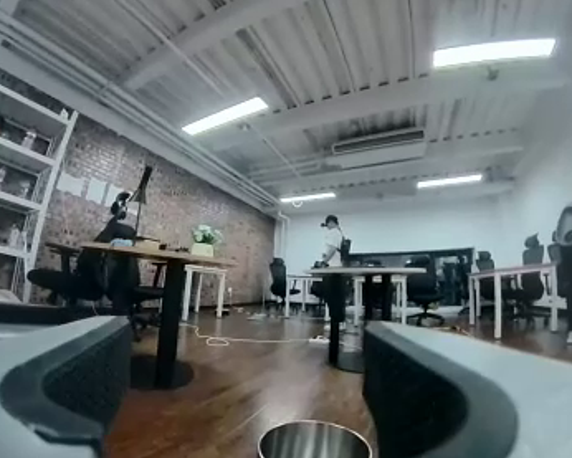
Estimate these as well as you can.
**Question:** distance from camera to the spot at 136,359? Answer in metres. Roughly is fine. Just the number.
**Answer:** 1.42

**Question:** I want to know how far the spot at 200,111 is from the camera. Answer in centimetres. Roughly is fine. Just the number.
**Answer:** 320

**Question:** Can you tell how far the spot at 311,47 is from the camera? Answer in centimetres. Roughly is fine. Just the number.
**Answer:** 226

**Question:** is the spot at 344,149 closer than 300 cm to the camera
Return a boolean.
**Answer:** False

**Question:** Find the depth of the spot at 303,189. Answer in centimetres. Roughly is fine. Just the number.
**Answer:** 577

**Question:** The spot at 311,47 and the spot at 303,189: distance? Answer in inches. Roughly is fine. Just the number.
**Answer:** 144

